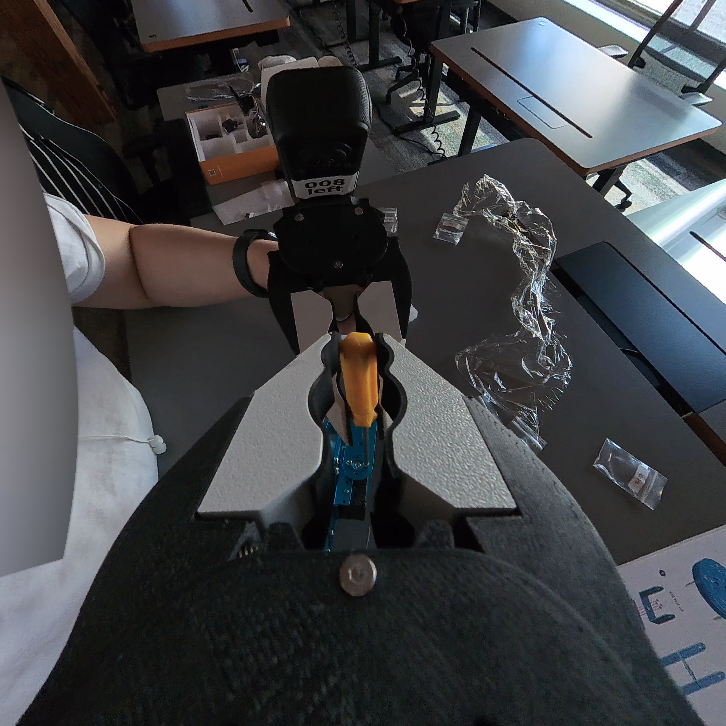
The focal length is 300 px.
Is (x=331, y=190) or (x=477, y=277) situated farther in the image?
(x=477, y=277)

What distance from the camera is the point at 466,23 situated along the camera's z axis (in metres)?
2.125

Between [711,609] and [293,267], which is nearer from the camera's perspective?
[293,267]

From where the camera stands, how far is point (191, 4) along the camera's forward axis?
1.692m

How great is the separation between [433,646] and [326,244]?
0.199 meters

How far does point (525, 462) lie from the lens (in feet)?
0.243

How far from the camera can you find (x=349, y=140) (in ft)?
0.444

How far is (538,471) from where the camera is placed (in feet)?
0.236

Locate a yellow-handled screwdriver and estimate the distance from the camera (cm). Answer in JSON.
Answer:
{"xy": [358, 377], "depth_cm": 14.8}

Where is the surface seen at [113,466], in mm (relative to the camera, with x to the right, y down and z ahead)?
(-232, 96, 282)

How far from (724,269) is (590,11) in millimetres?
3198

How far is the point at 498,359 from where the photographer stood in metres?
0.379

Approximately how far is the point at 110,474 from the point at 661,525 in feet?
1.738

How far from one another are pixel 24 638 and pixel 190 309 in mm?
337

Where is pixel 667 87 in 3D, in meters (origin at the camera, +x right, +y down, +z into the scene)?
(1.663, -1.502, 1.663)

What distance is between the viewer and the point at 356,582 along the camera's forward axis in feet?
0.173

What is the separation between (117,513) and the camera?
27.3cm
